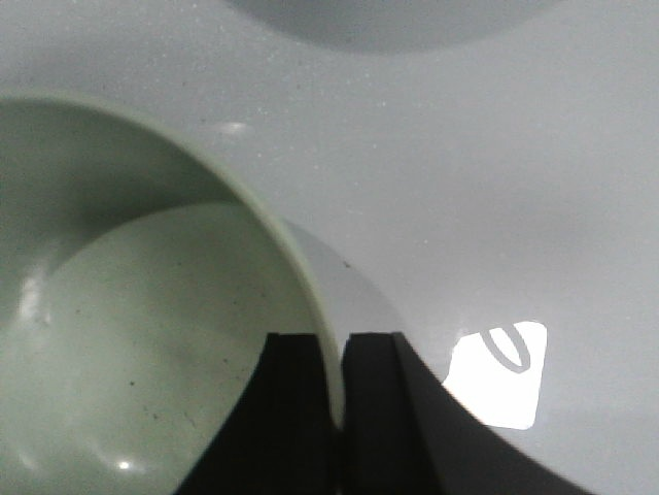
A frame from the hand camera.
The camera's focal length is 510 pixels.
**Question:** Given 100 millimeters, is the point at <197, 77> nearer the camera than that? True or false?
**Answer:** False.

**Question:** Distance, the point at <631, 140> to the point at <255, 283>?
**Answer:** 117 millimeters.

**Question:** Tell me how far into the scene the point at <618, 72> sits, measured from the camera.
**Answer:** 141 millimeters.

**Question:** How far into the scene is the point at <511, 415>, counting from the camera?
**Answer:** 159 millimeters.

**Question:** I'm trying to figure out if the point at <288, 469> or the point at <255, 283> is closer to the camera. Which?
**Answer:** The point at <288, 469>.

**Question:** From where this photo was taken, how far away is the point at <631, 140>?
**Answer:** 143 millimeters.

